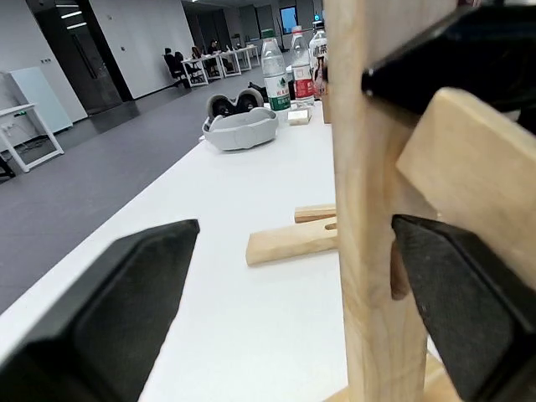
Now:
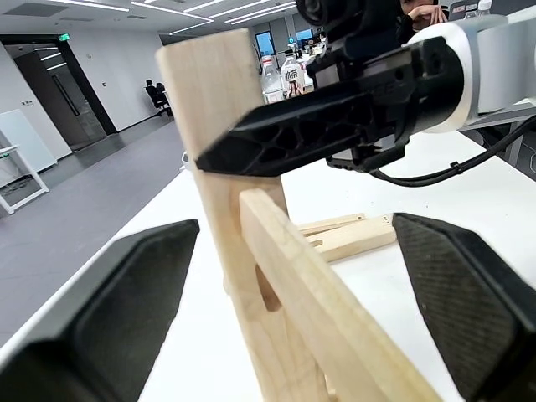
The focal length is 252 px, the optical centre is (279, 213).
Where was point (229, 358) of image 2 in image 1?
[247, 327]
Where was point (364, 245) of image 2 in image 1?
hidden
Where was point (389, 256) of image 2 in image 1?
hidden
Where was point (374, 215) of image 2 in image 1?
hidden
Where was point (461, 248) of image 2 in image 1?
on the gripper
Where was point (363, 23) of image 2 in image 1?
out of view
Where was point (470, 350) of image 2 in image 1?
on the gripper
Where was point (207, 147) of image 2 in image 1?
moved
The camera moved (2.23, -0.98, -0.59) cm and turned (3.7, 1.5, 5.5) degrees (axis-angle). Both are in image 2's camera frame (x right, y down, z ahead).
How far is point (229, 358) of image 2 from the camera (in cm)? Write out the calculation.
Match in image 1: (247, 327)
Lens distortion: small
Corrected for the turn = (247, 327) rotated by (-3.7, -1.5, -5.5) degrees = (251, 351)
Parallax in x = 251 - 229 = 22 px
Pixels from centre = 251 - 279 = -28 px
Depth = (focal length · move right - pixels from centre · move ahead) / parallax = (252 · 2.23 - (-28) · (-0.59)) / 22 = (561.96 - 16.52) / 22 = 545.44 / 22 = 24.8 cm
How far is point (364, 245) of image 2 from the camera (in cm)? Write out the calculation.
Match in image 1: hidden, so can't triangulate
Estimated depth ≈ 32.1 cm
